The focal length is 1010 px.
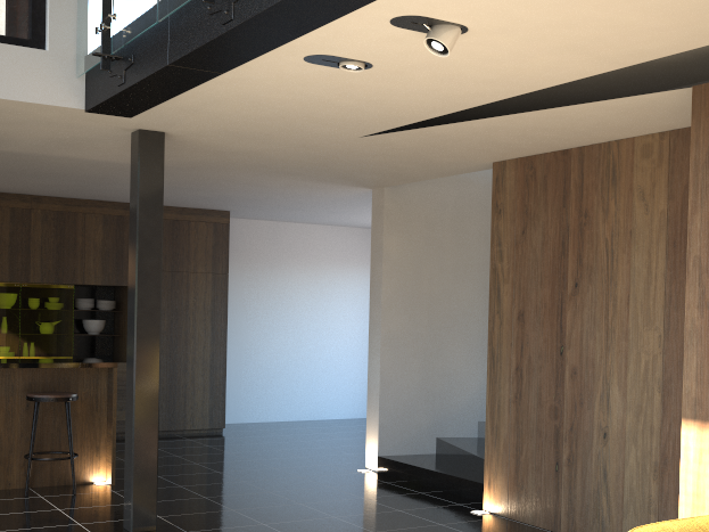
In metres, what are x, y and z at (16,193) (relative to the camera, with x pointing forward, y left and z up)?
(11.21, 3.62, 0.77)

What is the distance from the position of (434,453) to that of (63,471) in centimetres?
341

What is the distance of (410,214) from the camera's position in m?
9.68

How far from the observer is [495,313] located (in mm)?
7658

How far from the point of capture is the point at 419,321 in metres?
9.68

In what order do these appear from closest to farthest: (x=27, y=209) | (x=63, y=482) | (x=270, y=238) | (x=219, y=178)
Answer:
(x=63, y=482)
(x=219, y=178)
(x=27, y=209)
(x=270, y=238)

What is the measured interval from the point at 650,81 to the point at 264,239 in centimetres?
796

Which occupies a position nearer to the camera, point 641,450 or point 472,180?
point 641,450

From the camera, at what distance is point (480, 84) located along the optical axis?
5.19 meters

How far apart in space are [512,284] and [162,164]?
2.65 meters

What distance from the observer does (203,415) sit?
40.0 ft

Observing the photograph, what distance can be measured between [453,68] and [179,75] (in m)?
1.39

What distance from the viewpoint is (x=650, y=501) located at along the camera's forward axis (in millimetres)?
6160

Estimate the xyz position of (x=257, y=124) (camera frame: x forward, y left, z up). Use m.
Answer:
(6.57, 0.61, 0.89)

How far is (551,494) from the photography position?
275 inches

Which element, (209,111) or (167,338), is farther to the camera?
(167,338)

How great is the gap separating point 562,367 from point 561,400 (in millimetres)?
232

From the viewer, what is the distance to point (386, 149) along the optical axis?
7.38 metres

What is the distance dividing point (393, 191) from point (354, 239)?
4.69 m

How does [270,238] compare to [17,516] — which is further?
[270,238]

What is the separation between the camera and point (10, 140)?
7.60m

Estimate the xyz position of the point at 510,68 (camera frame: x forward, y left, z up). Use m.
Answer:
(4.83, -0.74, 0.93)

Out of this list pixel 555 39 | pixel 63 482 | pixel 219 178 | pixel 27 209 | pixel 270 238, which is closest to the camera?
pixel 555 39
